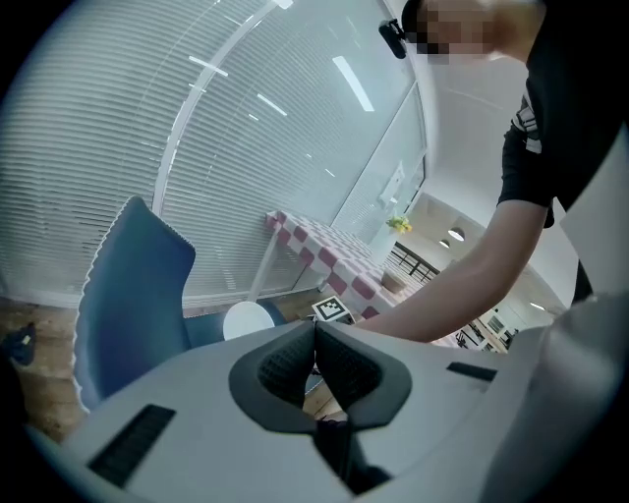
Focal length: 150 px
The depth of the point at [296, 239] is 27.8 inches.
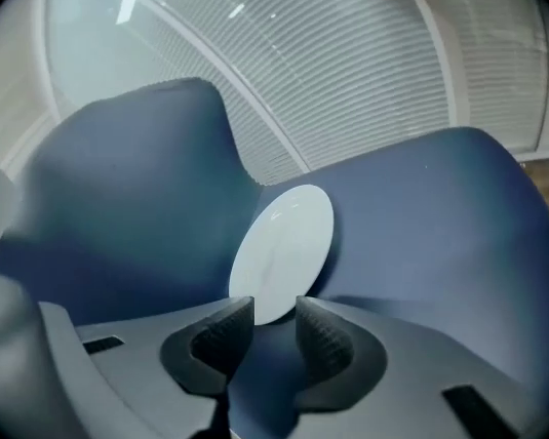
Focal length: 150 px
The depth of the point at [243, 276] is 7.4 inches.
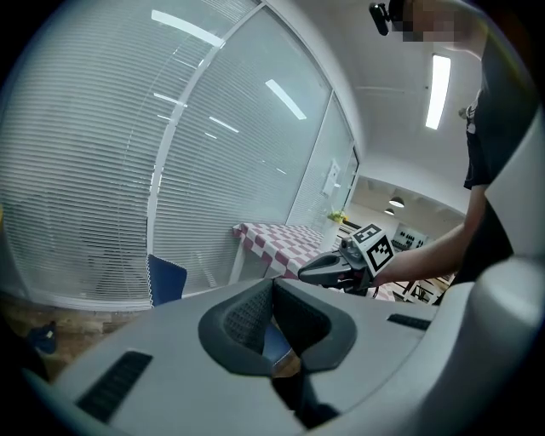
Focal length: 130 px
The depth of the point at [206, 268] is 34.5 inches.
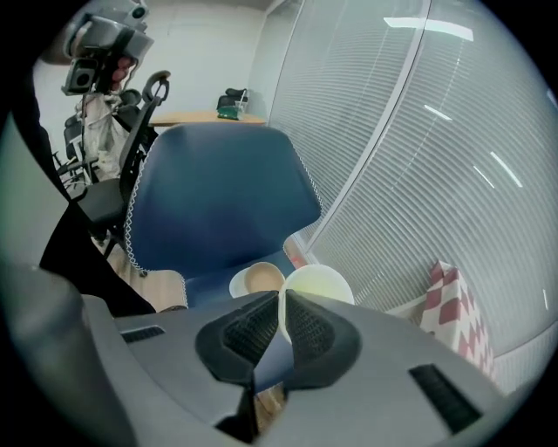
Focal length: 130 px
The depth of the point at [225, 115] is 27.0 inches.
